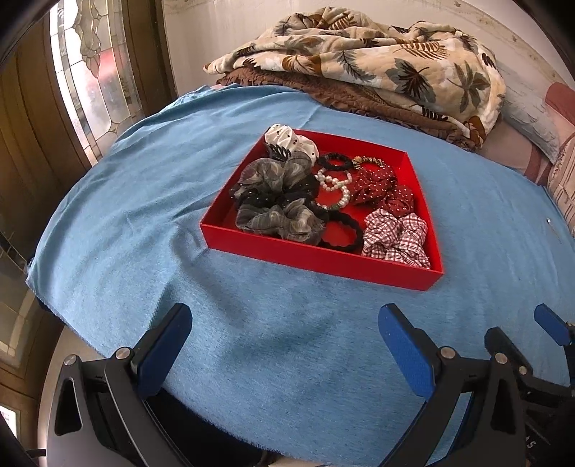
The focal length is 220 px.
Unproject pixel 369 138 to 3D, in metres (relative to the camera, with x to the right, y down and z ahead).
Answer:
(0.171, -0.208, 0.393)

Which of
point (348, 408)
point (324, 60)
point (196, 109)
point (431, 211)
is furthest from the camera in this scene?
point (196, 109)

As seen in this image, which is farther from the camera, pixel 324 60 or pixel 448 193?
pixel 324 60

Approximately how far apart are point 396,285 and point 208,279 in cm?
17.3

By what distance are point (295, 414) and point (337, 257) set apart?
0.423 ft

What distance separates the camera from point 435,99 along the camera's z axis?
37.3 cm

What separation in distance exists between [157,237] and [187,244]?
0.134 feet

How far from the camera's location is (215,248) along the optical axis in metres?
0.21

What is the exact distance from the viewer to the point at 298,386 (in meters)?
0.14

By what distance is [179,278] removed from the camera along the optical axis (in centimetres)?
18.4

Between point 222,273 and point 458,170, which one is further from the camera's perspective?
point 458,170

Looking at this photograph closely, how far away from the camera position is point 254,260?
0.21m

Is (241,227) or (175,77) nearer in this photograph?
(241,227)

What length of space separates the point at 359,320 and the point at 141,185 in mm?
347

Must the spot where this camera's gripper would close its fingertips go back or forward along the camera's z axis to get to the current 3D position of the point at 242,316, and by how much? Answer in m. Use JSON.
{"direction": "forward", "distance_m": 0.039}

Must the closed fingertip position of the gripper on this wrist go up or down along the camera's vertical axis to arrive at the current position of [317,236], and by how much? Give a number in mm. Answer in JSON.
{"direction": "up", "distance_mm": 38}

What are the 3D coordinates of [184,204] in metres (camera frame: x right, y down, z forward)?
(-0.127, -0.045, 0.254)

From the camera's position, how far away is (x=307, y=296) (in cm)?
18.4

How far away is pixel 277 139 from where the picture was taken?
0.28 metres

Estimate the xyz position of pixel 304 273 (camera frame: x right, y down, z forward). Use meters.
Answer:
(0.017, 0.030, 0.198)

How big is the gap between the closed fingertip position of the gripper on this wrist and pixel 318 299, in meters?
0.06

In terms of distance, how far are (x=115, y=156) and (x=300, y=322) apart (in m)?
0.50

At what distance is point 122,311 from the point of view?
0.537 ft

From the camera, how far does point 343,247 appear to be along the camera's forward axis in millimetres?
205

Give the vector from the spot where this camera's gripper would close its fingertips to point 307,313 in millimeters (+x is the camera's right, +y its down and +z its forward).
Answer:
(18, 25, 43)

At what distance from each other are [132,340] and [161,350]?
0.13 m

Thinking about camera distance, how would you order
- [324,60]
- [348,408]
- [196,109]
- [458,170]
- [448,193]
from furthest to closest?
[196,109] → [324,60] → [458,170] → [448,193] → [348,408]
